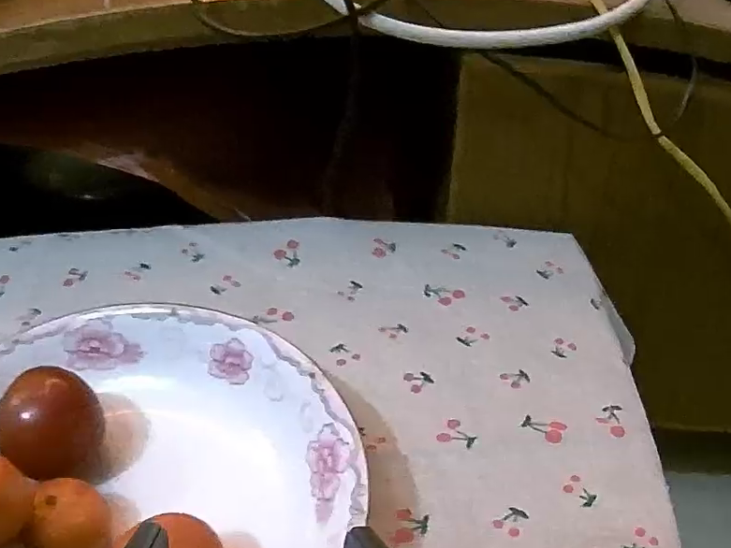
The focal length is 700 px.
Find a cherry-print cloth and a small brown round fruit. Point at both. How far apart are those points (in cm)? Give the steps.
Cherry-print cloth: pixel (473, 350), depth ~ 28.2 cm
Small brown round fruit: pixel (47, 422), depth ~ 23.0 cm
Offset across the image ~ 16.4 cm
Depth offset = 28.2 - 23.0 = 5.2 cm
Total distance = sqrt(offset across the image**2 + depth offset**2) = sqrt(16.4**2 + 5.2**2) = 17.2 cm
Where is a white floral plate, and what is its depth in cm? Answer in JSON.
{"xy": [228, 430], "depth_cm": 25.4}
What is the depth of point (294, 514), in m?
0.222
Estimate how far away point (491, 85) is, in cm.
29.2
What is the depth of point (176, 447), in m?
0.255
